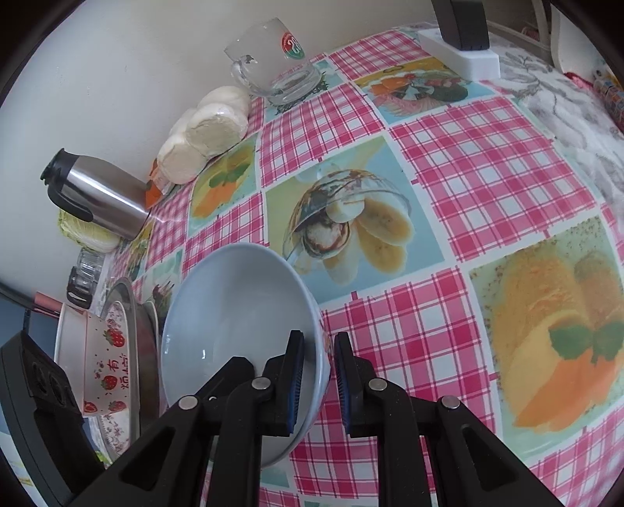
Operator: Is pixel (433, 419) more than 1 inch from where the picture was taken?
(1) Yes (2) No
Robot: 1
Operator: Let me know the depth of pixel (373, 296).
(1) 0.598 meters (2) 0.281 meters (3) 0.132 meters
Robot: 3
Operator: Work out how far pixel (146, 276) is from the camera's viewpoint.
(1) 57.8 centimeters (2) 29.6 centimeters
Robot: 2
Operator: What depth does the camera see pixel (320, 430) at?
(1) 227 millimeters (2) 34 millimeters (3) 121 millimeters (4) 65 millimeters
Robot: 3
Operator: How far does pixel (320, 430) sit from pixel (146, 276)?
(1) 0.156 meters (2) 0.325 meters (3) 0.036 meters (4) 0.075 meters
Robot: 2
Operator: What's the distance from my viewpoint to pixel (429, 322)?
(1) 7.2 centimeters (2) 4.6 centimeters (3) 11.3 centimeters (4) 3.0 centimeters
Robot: 3
